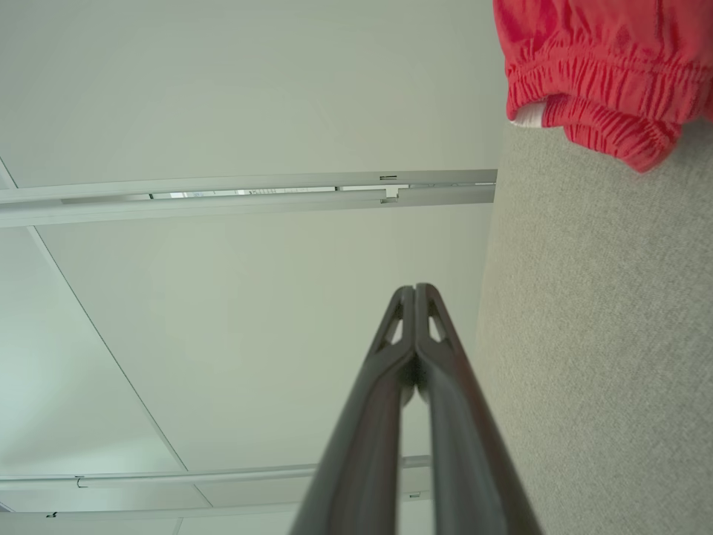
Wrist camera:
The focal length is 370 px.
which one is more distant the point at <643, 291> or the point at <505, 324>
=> the point at <505, 324>
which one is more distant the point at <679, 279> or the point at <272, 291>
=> the point at <272, 291>
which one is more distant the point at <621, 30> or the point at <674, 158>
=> the point at <674, 158>
